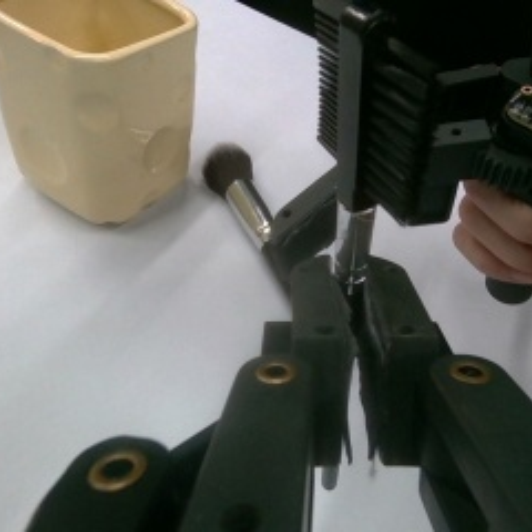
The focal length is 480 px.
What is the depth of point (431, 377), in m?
0.070
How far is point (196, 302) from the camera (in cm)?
26.3
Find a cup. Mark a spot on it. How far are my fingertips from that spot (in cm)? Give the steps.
Where the fingertips would meet: at (340, 298), depth ≈ 11.4 cm
Cup: at (89, 58), depth ≈ 20.0 cm
Ahead = object depth - fingertip depth = 20.0 - 11.4 = 8.6 cm
Right of the fingertips ≈ -9.7 cm
Down from the fingertips ≈ -9.4 cm
Straight-line distance = √(ahead² + right² + down²) = √(8.6² + (-9.7)² + (-9.4)²) = 16.0 cm
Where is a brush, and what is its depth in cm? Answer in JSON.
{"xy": [224, 171], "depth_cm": 30.7}
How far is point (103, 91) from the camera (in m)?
0.213
